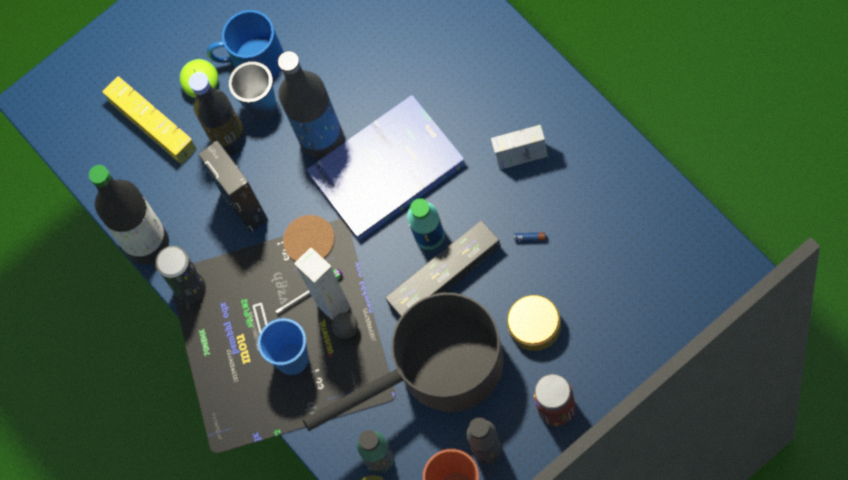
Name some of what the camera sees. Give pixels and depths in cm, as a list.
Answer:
- box [150, 120]: 353.5 cm
- cup [284, 346]: 339.9 cm

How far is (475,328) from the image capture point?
3.372 metres

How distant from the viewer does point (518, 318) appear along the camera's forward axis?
3.336 metres

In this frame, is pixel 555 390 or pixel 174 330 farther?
pixel 174 330

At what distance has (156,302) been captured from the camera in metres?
4.393

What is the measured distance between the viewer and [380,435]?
3.243m

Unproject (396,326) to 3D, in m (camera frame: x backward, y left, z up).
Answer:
(-3.293, 0.043, -0.136)

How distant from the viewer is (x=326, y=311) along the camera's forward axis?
11.100 feet

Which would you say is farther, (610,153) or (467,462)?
(610,153)

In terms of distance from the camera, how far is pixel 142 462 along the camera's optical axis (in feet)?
14.015

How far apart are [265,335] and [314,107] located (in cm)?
37.1

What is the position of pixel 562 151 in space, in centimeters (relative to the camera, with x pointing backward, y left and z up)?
(-346.6, -22.9, 14.6)

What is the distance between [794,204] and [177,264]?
149.9cm

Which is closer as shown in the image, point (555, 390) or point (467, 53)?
point (555, 390)

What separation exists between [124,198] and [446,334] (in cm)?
55.6

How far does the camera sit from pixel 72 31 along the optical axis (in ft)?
15.256

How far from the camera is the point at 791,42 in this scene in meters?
4.420

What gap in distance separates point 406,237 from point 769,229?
1108 mm
